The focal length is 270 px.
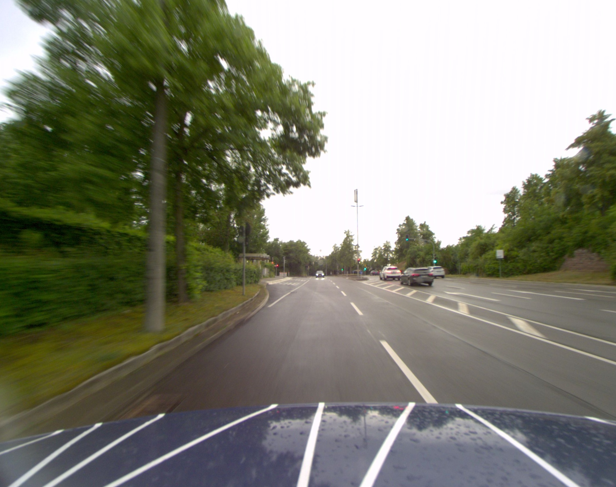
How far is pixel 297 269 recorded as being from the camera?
249 ft

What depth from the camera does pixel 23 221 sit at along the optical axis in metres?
7.74

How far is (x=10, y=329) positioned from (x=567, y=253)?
104 feet

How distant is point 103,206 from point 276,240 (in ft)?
209

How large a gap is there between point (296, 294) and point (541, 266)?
23.2 m

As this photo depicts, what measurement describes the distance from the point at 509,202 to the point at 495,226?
738 inches

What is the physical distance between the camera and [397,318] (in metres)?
8.29

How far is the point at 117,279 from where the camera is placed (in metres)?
5.97

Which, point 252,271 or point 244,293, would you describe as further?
point 252,271

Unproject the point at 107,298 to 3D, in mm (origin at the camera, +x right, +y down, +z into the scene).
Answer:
(-3989, 1115, 5491)

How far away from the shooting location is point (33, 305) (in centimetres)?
420

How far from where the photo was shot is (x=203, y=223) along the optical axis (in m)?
9.77

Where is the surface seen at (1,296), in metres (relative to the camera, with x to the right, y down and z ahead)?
(-4.10, 0.73, 3.77)

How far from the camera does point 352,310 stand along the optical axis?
10078mm

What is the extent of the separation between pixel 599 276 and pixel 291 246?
61.0 metres

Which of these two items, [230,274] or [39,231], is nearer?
[39,231]

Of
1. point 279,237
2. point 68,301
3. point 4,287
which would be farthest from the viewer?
point 279,237

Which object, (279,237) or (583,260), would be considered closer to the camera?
(583,260)

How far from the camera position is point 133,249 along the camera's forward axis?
1208 centimetres

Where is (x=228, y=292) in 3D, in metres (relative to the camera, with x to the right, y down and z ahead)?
(-3.58, 2.26, 12.27)

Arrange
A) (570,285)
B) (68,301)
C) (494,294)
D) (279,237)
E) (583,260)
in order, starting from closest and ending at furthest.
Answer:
1. (68,301)
2. (494,294)
3. (570,285)
4. (583,260)
5. (279,237)

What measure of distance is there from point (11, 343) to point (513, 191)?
6629cm

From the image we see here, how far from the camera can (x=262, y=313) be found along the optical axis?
9678 millimetres
